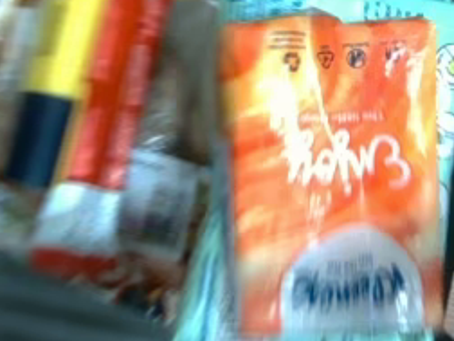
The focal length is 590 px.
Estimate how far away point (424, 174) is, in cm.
14.0
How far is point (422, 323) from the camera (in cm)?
14.2
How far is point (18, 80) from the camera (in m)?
0.233
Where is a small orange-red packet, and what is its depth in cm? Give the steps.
Position in the image: (325, 80)
Opposite edges: (328, 16), (337, 330)
Apparent size = √((337 − 328)² + (330 − 16)²) = 314 px
Real size ≈ 7.5 cm
Distance = focal length × real size / apparent size = 590 × 7.5 / 314 = 14.1 cm
